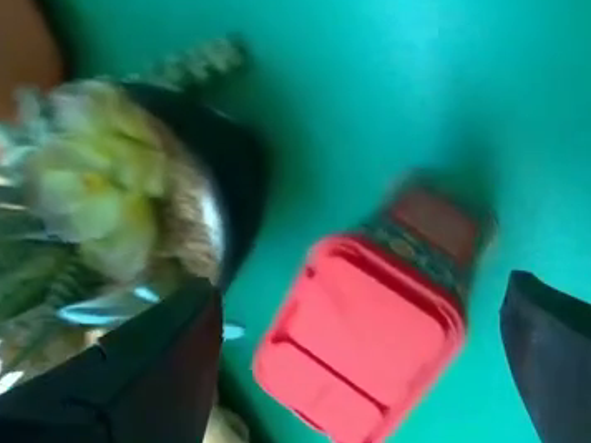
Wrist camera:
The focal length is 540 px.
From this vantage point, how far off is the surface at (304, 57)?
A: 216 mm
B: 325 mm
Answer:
A
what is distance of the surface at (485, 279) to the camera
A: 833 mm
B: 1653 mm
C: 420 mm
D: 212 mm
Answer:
D
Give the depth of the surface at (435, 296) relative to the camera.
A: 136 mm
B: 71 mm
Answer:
A
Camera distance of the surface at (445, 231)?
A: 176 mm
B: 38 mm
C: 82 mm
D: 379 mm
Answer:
A
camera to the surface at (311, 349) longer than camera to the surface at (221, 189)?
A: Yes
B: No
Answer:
B
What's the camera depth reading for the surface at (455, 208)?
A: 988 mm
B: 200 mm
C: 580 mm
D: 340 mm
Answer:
B
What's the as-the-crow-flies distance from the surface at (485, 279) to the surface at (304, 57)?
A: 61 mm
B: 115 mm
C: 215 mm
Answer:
B
